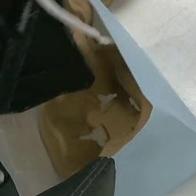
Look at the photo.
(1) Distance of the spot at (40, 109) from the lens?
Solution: Along the camera's viewing axis, the spot at (40, 109) is 0.268m out.
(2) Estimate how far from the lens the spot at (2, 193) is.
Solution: Seen from the camera, the spot at (2, 193) lies at a depth of 0.559m.
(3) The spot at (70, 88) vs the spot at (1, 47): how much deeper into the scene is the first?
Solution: Seen from the camera, the spot at (70, 88) lies further off than the spot at (1, 47) by about 0.059m.
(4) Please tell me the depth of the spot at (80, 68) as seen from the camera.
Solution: Judging by eye, the spot at (80, 68) is 0.226m from the camera.
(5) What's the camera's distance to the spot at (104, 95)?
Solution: Judging by eye, the spot at (104, 95) is 0.304m from the camera.
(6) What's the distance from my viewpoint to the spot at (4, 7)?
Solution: The distance between the lens and the spot at (4, 7) is 0.168m.
